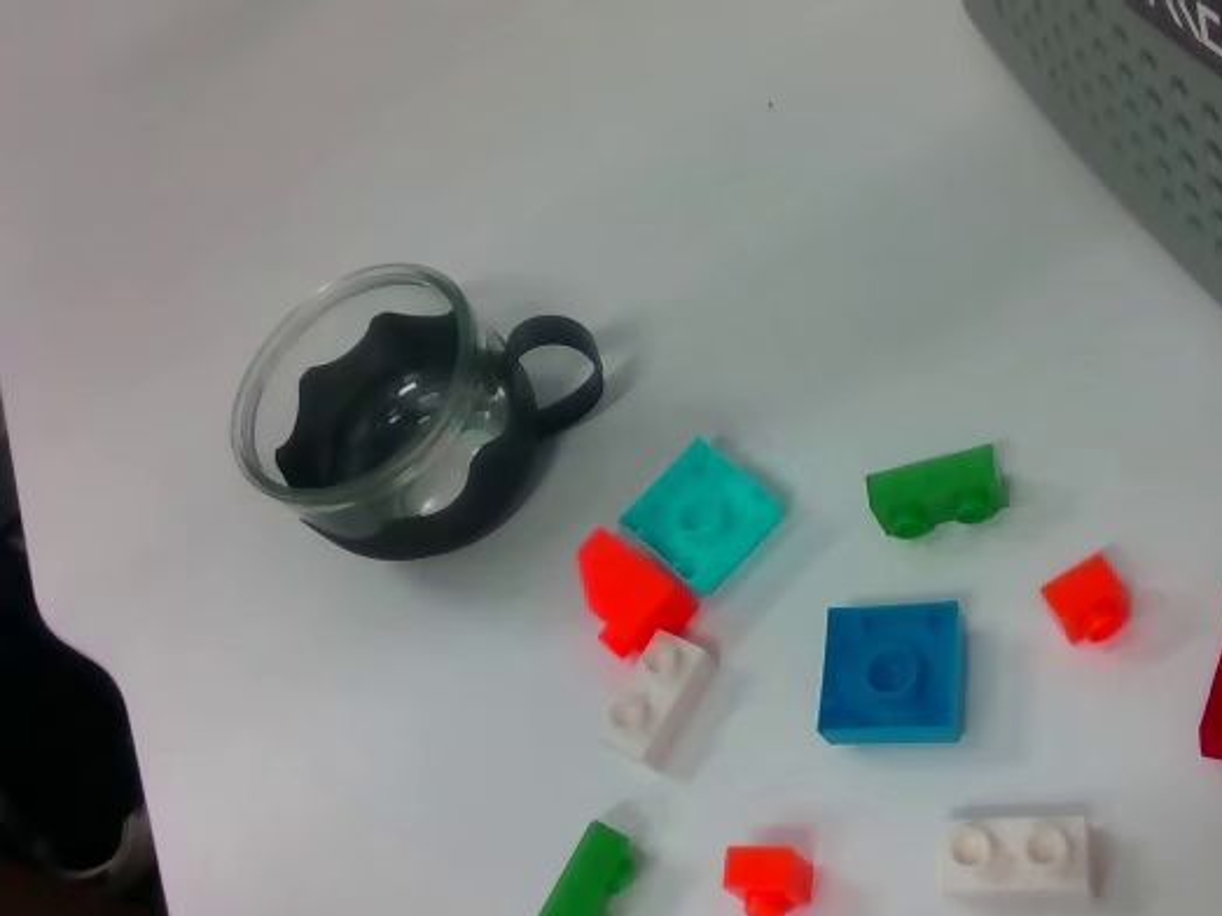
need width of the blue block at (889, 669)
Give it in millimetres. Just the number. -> 34
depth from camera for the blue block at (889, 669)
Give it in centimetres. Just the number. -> 32.9
